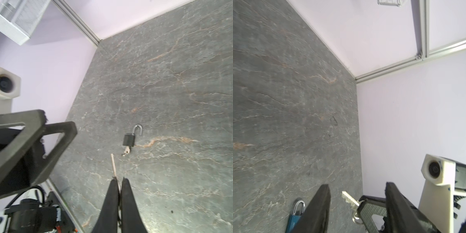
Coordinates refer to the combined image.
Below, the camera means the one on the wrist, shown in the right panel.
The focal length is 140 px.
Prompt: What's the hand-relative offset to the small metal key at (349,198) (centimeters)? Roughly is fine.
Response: left by 1, down by 6 and forward by 3

